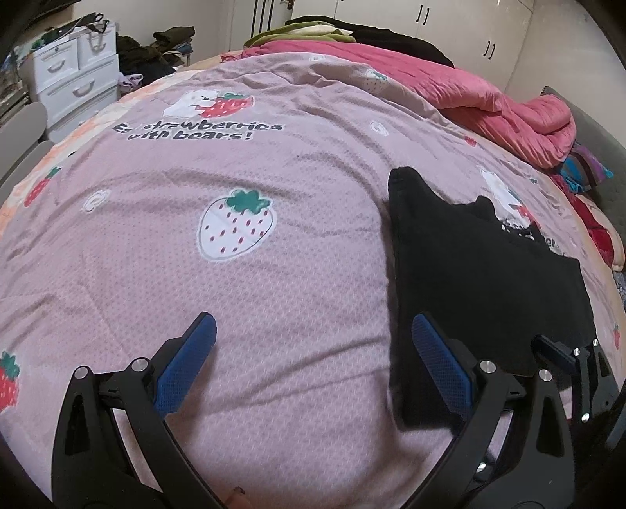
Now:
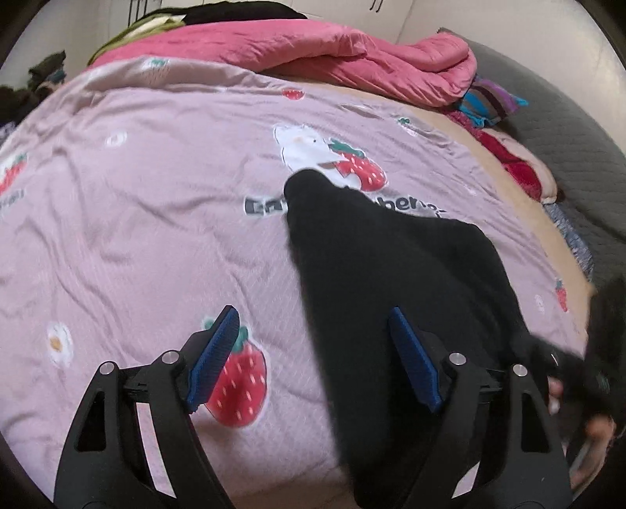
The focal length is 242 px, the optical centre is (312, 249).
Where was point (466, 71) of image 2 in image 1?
[568, 137]
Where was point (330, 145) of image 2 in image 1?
[509, 192]
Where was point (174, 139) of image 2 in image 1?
[428, 152]
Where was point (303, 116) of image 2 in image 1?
[486, 163]
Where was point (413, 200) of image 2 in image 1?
[553, 241]
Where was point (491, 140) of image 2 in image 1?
[582, 206]
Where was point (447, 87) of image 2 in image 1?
[554, 151]
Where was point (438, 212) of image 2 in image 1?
[562, 252]
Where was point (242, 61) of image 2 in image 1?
[429, 98]
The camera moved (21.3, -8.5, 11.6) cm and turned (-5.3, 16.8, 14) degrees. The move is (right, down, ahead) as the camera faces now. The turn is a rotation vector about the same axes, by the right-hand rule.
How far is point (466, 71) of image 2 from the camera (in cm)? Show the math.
Same point in image 1: (568, 137)
Lens distortion: too large to triangulate
Estimated depth ≈ 82.9 cm
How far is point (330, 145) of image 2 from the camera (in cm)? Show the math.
Same point in image 1: (509, 192)
Lens distortion: too large to triangulate
Estimated depth ≈ 31.9 cm
